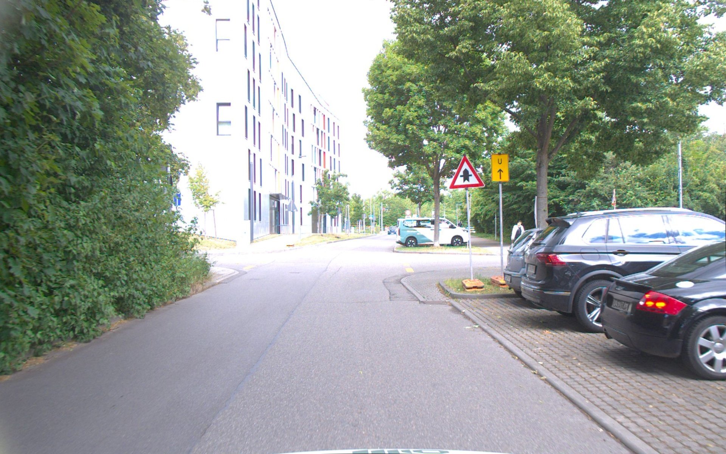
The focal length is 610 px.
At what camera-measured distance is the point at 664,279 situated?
6394 mm

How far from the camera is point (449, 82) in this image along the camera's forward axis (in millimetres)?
15452

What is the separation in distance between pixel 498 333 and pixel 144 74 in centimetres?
673

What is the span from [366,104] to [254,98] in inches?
595

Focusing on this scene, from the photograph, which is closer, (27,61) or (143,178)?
(27,61)

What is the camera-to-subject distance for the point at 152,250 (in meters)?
10.1

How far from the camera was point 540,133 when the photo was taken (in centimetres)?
1456

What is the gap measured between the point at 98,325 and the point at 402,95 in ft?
91.6

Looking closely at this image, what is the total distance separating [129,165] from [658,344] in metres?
8.02

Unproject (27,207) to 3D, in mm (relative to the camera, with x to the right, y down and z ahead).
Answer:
(-3849, -174, 6872)

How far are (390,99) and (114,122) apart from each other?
26.3 m

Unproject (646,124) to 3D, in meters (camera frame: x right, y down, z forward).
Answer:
(6.85, -2.32, 15.09)

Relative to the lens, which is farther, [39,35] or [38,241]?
[38,241]

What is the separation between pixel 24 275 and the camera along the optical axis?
5852 mm

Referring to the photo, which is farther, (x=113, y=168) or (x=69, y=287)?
(x=113, y=168)

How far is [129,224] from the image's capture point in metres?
8.76

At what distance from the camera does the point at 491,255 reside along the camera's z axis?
1148 inches

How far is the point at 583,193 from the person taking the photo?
35.6 m

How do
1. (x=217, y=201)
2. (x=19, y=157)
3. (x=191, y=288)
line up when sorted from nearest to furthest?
1. (x=19, y=157)
2. (x=191, y=288)
3. (x=217, y=201)

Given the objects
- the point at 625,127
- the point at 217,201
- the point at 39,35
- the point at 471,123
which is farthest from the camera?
the point at 217,201

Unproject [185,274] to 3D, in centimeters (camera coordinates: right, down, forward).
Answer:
(-381, 102, 1270)

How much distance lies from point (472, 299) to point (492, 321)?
2.91m

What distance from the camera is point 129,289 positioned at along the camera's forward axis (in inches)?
364
